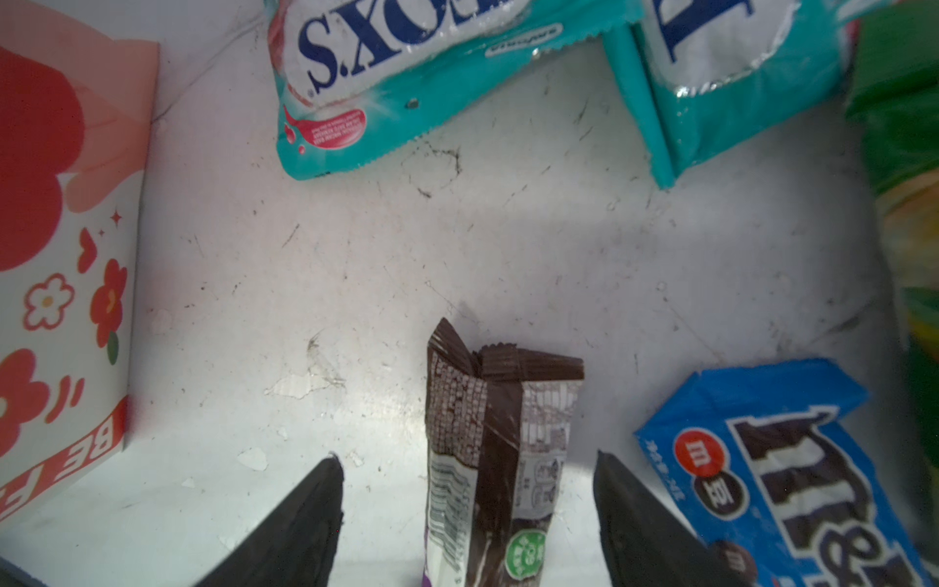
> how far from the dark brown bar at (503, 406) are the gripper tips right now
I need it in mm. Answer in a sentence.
From the end effector fingertips to the dark brown bar at (503, 406) it is 23 millimeters.
